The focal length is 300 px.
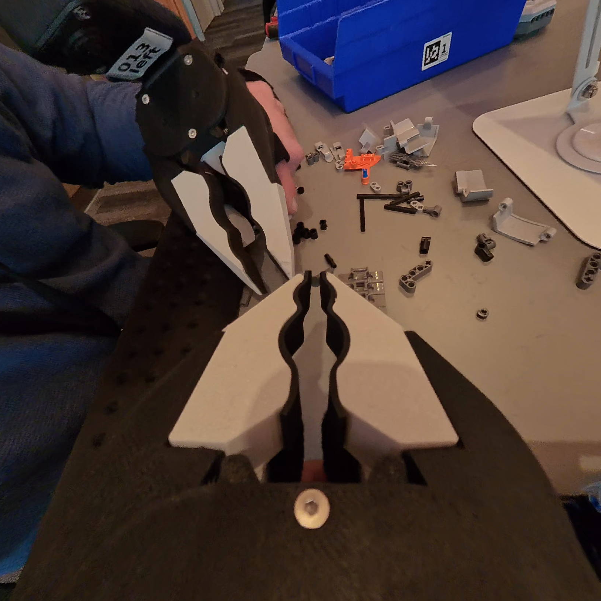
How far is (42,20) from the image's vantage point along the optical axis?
0.428 feet

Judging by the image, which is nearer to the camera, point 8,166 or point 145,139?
point 145,139

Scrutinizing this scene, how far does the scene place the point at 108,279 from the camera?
29.3 cm

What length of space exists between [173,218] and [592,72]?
448mm

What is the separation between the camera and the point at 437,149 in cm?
32.7

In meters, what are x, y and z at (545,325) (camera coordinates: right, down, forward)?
(0.171, 0.017, 0.197)

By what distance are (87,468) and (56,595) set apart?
19.6 cm

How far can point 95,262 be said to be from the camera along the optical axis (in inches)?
11.74

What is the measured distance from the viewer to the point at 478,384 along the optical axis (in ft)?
0.615

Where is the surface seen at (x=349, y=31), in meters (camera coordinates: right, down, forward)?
(0.057, -0.299, 0.333)

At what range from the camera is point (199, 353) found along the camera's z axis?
0.088m

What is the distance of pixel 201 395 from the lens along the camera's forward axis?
0.074 m

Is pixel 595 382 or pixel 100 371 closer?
pixel 595 382

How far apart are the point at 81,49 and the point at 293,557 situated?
0.215 meters

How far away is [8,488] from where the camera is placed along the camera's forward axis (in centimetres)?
20.7

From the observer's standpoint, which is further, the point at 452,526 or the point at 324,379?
the point at 324,379

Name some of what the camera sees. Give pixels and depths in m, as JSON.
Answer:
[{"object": "blue bin", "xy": [402, 25], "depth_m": 0.346}]

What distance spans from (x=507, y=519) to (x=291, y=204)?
227mm
